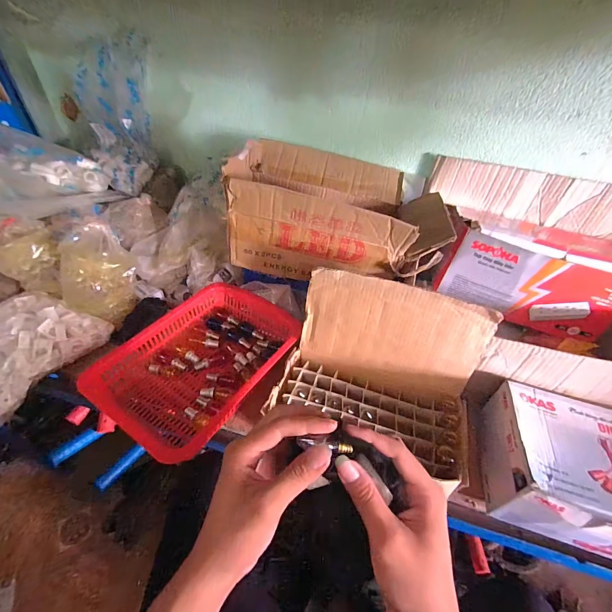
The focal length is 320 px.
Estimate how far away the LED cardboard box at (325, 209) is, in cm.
54.5
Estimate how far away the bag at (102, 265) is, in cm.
56.0
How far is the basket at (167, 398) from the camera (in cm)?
51.6
